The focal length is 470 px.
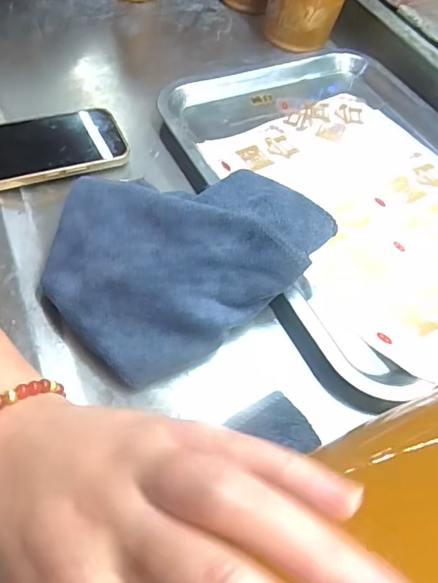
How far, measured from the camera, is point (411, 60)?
517 mm

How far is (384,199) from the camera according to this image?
43.9 centimetres

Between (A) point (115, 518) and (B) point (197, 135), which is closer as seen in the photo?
(A) point (115, 518)

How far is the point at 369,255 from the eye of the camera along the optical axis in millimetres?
399

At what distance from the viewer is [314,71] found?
52.4 cm

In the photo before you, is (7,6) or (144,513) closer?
(144,513)

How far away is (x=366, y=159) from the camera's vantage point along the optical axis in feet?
1.519

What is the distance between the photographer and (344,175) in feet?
1.459

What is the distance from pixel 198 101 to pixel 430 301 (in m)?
0.287

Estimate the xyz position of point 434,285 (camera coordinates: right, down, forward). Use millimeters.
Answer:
(166, -6, 391)

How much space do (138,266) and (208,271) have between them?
46mm

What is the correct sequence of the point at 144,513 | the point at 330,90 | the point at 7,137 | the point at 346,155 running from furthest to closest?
the point at 330,90
the point at 346,155
the point at 7,137
the point at 144,513

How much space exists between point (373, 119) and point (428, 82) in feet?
0.235

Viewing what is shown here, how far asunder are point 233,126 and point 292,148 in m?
0.061

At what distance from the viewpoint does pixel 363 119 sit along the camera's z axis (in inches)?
19.65

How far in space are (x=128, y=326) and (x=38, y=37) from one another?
0.400 metres

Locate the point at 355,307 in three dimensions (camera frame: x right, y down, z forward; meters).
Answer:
(0.099, 0.011, 0.366)

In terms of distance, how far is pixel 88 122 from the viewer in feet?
1.361

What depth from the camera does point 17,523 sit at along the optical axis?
0.150 m

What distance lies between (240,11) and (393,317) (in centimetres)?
45.4

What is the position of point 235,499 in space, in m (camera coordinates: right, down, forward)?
(0.004, 0.055, 0.131)

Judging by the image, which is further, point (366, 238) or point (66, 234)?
point (366, 238)

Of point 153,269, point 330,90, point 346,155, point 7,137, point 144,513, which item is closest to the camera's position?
point 144,513
